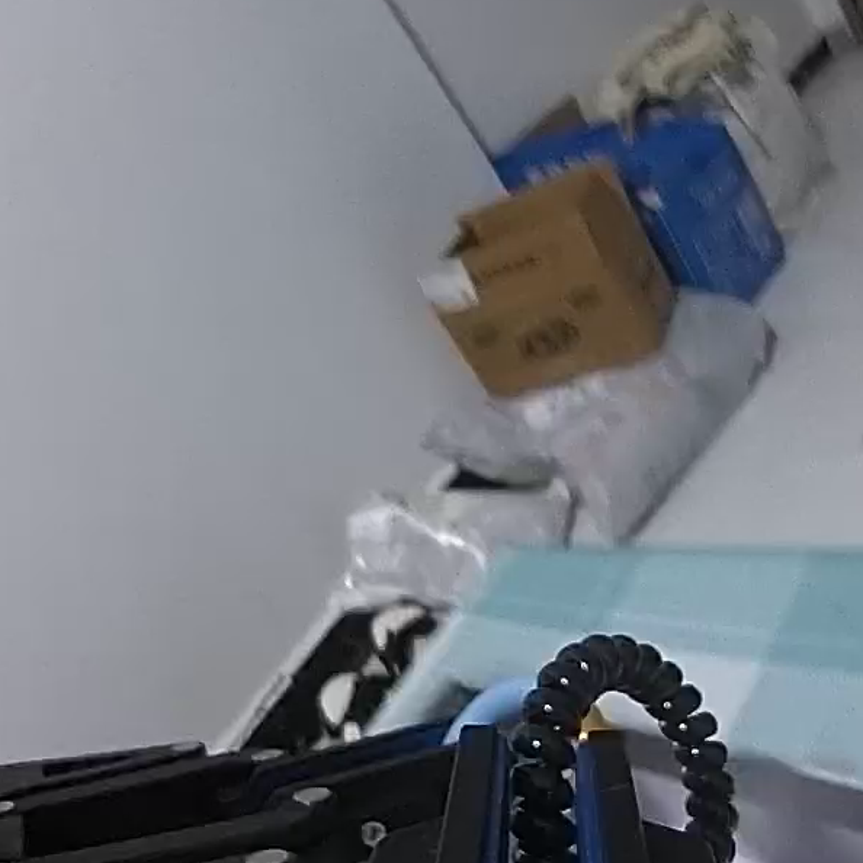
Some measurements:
Give your best guess for how wide the box seen at (547,289) is.
Answer:
29.2 centimetres
